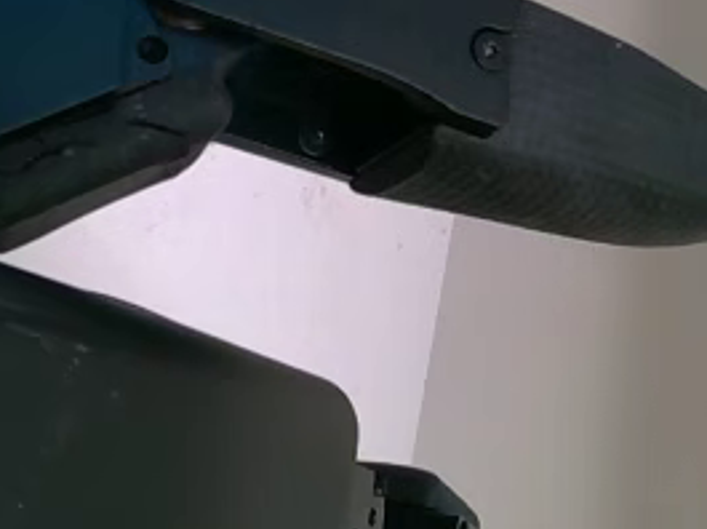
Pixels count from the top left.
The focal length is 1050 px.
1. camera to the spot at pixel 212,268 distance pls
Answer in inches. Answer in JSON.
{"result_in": 17}
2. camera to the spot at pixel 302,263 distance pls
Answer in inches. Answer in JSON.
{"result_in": 21}
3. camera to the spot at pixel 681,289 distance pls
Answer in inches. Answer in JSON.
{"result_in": 32}
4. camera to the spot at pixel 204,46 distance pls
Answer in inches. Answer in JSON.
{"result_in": 3}
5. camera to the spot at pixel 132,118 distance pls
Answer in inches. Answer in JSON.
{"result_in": 3}
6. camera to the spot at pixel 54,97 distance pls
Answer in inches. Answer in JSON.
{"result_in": 3}
